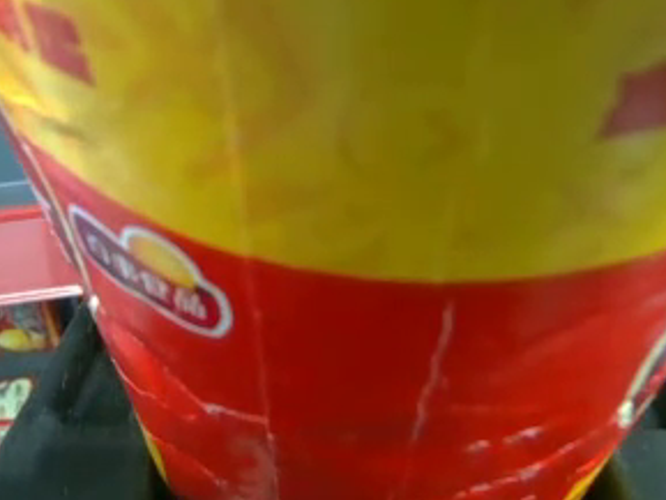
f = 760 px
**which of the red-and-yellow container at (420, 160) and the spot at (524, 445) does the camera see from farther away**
Probably the spot at (524, 445).

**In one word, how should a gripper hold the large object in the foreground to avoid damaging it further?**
Gently

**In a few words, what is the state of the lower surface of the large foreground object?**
Creased and wrinkled

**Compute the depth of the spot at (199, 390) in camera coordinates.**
The spot at (199, 390) sits about 61 millimetres away.

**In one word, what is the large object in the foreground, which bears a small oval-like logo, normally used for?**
Packaging

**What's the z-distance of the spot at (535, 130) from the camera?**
That's 39 millimetres.

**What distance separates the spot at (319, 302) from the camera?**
The spot at (319, 302) sits about 48 millimetres away.

